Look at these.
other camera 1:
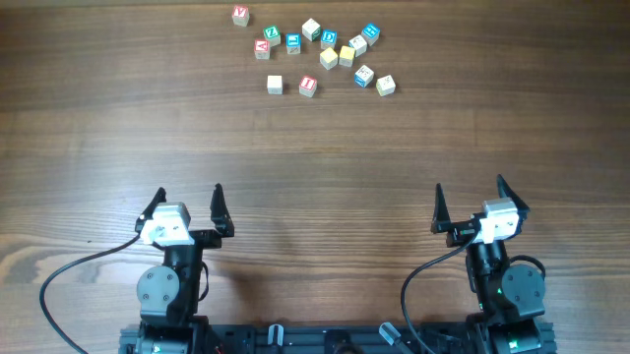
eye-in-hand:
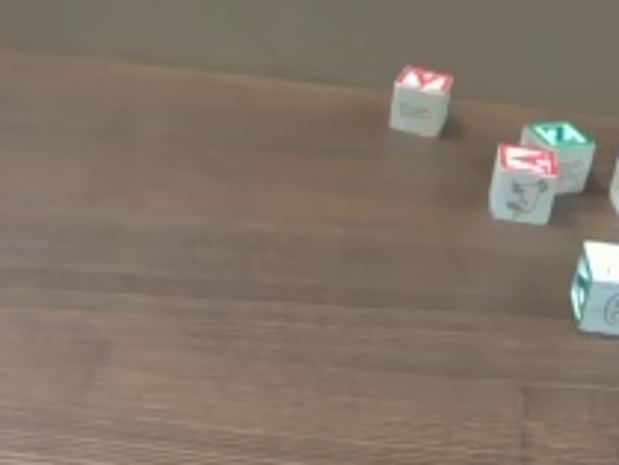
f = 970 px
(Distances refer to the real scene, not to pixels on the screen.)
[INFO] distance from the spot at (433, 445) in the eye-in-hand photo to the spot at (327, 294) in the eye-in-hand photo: 9.8 centimetres
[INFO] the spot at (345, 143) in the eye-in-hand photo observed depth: 55.4 centimetres
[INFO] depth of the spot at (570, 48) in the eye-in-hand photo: 60.7 centimetres
